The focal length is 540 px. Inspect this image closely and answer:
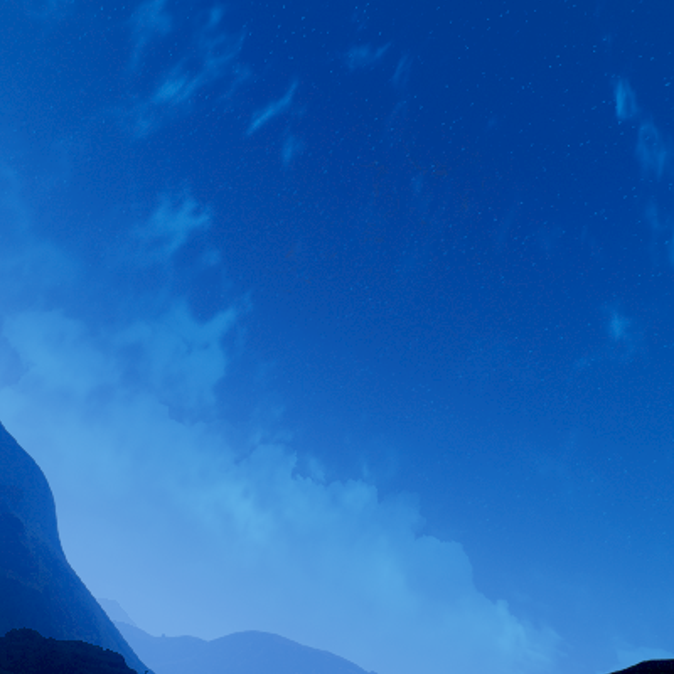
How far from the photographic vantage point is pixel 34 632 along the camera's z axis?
1782 inches

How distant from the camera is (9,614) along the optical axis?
67.2 m

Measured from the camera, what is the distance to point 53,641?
147 ft

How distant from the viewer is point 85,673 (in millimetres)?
40468

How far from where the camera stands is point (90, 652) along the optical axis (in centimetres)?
4455

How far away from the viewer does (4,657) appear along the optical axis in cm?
4062
